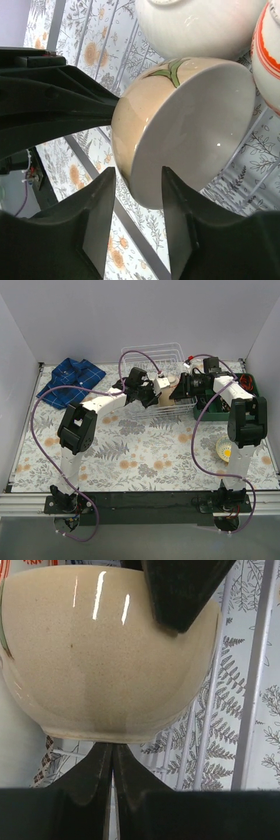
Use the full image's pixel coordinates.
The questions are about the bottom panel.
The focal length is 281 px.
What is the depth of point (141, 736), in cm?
12.2
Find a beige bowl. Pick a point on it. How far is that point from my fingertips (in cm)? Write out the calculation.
Where the fingertips would meet: at (112, 741), depth ≈ 14.9 cm
Beige bowl: at (107, 662), depth ≈ 10.2 cm
Forward = object depth − fingertip depth = 10.2 − 14.9 = -4.7 cm
Right of the fingertips ≈ -0.1 cm
Down from the fingertips ≈ -3.4 cm
Distance = √(forward² + right² + down²) = √((-4.7)² + (-0.1)² + (-3.4)²) = 5.8 cm
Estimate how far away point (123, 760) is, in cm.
10.4
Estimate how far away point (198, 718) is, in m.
0.22
